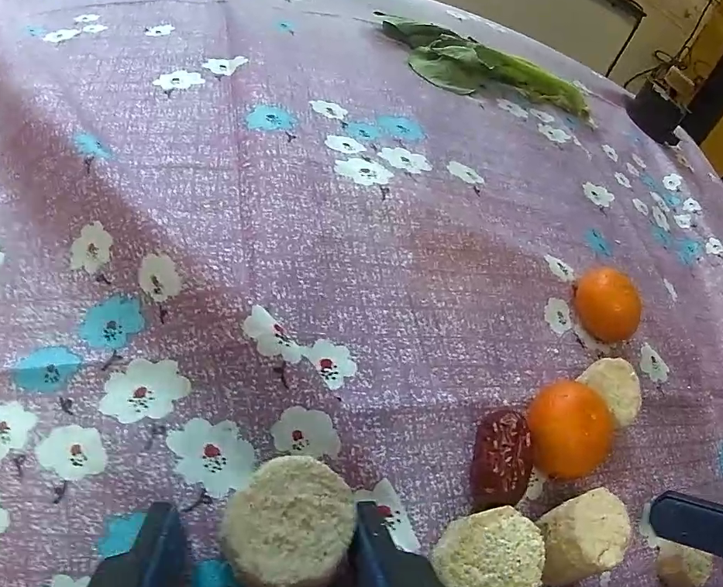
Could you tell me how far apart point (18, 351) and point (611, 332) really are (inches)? Around 9.3 inches.
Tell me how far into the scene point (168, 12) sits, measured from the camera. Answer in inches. Maybe 11.6 inches.
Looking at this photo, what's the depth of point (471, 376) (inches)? 6.7 inches, roughly.
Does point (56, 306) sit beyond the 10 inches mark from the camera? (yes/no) No.
